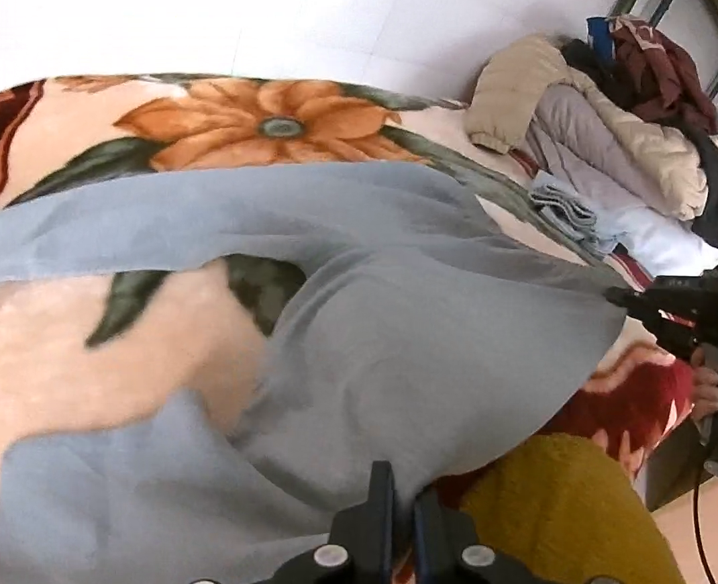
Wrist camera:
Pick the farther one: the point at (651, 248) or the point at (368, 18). point at (368, 18)
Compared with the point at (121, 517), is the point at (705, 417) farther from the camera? Yes
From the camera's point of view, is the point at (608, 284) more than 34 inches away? No
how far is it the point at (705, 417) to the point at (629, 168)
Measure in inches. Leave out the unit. 26.8
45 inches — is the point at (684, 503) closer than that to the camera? Yes
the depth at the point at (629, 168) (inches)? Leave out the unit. 27.9
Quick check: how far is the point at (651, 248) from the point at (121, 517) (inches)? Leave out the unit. 35.9
